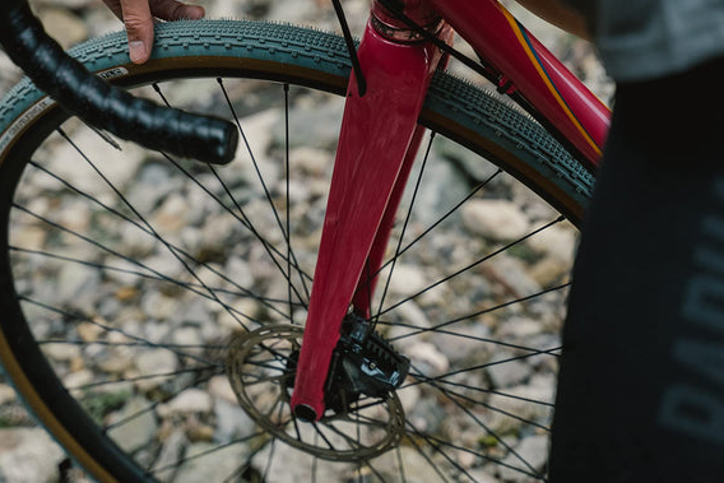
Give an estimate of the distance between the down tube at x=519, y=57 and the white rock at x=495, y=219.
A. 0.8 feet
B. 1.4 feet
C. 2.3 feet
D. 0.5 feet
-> C
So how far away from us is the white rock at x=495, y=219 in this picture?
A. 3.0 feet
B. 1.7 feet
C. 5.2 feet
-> C
